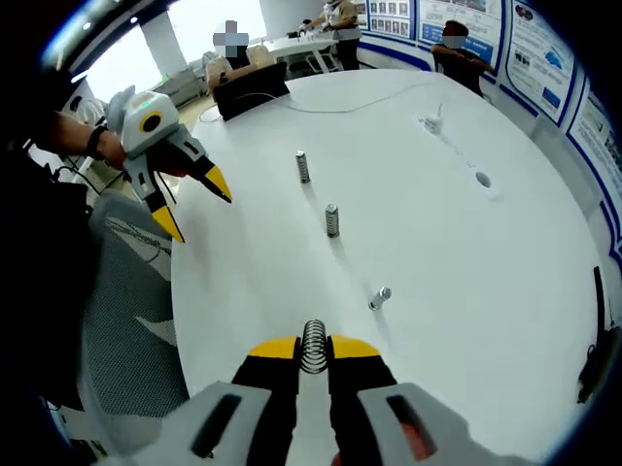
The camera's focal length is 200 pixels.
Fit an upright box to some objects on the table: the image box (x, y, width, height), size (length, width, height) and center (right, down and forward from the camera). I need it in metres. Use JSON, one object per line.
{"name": "silver metal bolt", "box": [369, 286, 23, 25], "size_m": [0.013, 0.012, 0.058], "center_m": [0.069, 0.069, 0.193]}
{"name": "silver metal bolt", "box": [326, 204, 14, 34], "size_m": [0.016, 0.011, 0.056], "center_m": [0.026, -0.012, 0.247]}
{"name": "silver metal bolt", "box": [296, 150, 15, 33], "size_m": [0.015, 0.012, 0.055], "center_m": [-0.011, -0.095, 0.301]}

